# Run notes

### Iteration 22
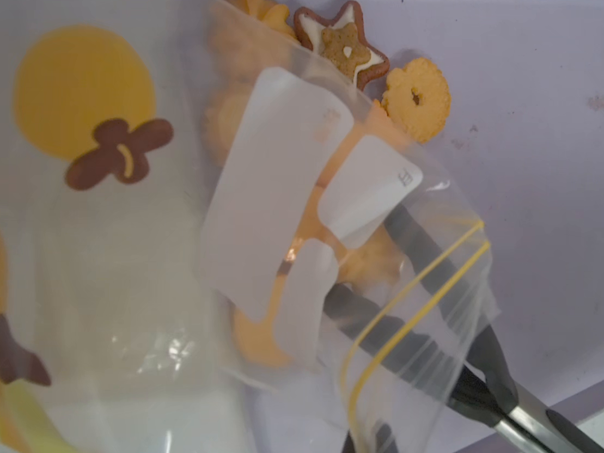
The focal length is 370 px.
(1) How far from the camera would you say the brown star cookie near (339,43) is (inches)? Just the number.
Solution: 7.2

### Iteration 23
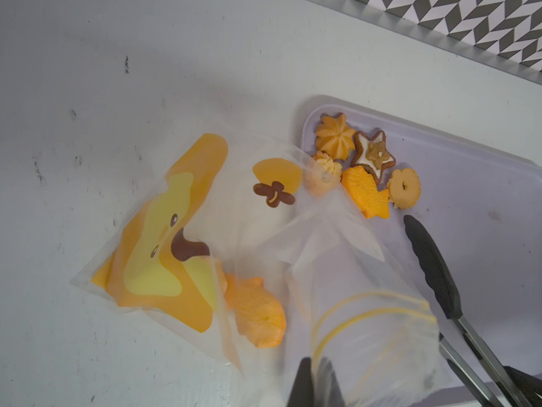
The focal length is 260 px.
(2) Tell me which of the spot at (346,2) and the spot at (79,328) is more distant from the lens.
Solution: spot at (346,2)
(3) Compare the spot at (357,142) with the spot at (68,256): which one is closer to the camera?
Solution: spot at (68,256)
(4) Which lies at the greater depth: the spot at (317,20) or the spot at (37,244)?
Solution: spot at (317,20)
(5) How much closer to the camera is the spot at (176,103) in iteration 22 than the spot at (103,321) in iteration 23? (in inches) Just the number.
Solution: 1.4

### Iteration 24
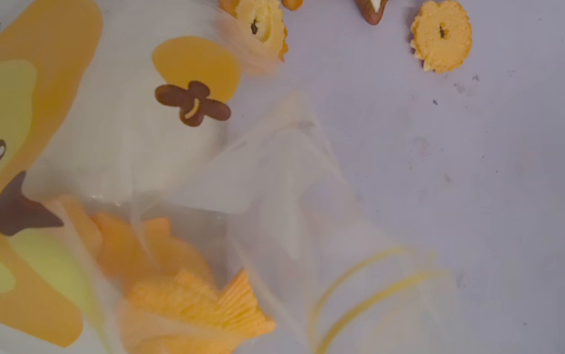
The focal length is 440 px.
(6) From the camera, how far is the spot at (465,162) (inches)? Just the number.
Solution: 11.0
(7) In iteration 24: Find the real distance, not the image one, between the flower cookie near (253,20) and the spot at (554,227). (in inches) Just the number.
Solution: 9.7

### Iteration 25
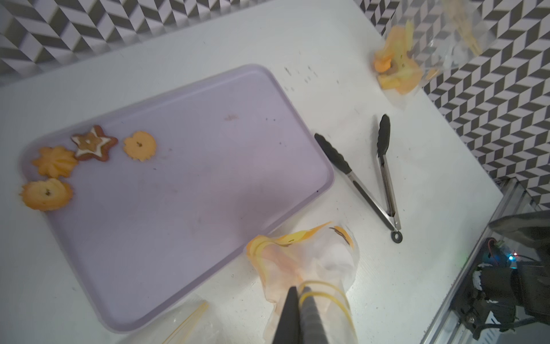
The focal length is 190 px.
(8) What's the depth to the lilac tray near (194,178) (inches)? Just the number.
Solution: 12.2
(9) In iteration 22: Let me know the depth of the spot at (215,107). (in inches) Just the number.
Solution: 6.8
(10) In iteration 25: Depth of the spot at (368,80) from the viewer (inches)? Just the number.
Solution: 18.9
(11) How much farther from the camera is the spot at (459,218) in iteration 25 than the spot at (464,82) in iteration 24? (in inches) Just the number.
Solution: 6.6
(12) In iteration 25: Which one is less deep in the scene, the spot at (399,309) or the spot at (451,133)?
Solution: spot at (399,309)
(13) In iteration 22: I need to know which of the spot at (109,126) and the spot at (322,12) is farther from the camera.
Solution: spot at (322,12)
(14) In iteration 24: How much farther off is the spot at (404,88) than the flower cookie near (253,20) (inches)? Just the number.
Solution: 1.9
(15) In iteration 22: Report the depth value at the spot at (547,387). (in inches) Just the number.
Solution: 9.2
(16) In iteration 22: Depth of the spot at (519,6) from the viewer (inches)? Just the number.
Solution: 8.7
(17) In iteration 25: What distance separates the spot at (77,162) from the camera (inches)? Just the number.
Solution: 10.8
